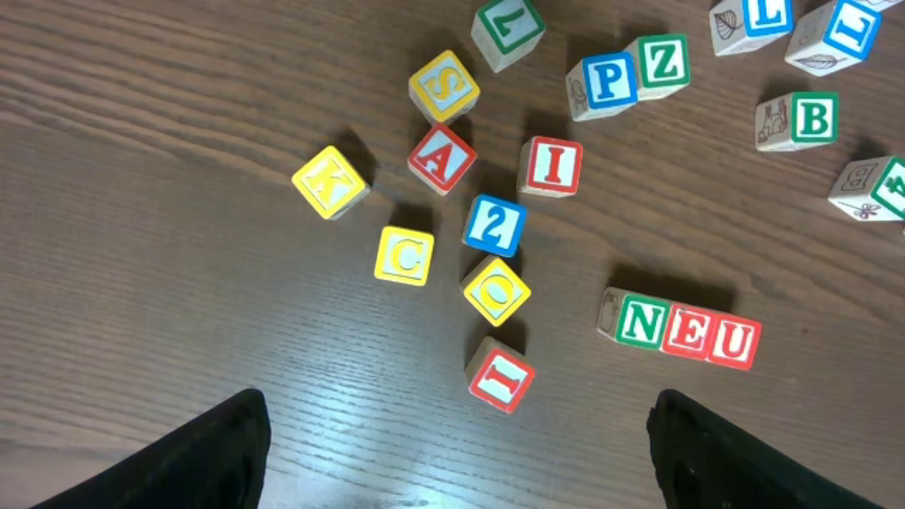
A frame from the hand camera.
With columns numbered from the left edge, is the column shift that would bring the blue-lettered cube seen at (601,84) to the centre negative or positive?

negative

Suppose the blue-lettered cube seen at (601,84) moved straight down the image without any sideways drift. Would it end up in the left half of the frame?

no

